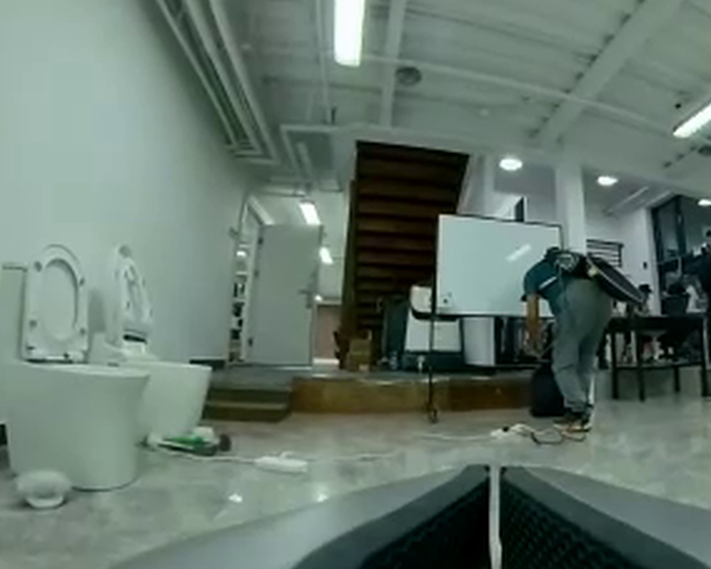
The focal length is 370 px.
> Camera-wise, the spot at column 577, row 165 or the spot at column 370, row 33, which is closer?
spot at column 370, row 33
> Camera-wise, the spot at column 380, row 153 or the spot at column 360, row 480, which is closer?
spot at column 360, row 480
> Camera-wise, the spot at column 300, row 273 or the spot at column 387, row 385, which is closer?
spot at column 387, row 385
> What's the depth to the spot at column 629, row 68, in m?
2.26
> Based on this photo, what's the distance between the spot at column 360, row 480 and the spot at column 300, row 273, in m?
4.10
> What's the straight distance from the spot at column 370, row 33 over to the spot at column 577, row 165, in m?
2.54
